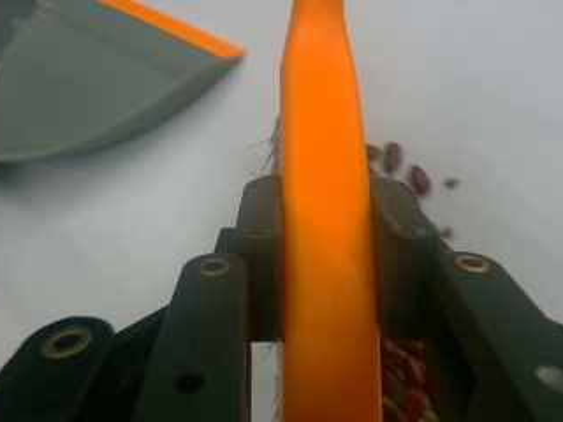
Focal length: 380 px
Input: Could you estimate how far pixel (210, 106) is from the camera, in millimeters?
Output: Depth: 228 millimeters.
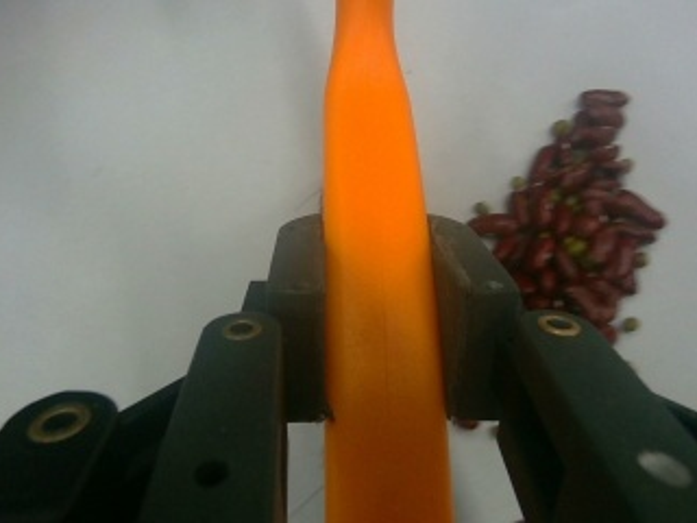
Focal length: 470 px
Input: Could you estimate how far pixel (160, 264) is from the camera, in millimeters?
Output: Depth: 178 millimeters.
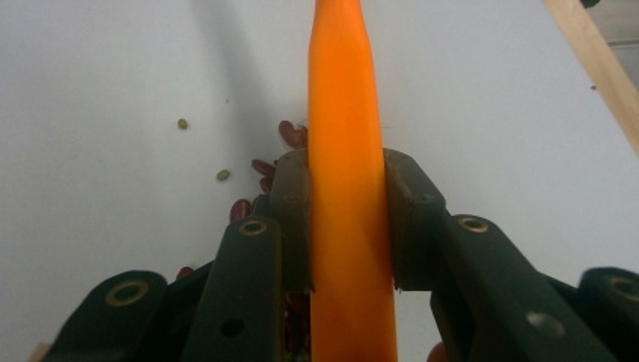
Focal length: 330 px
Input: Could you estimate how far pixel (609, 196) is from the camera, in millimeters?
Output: Depth: 225 millimeters.
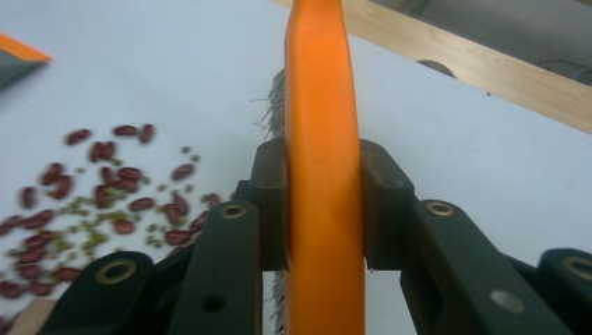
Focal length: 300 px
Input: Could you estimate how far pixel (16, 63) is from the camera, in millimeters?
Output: Depth: 227 millimeters.
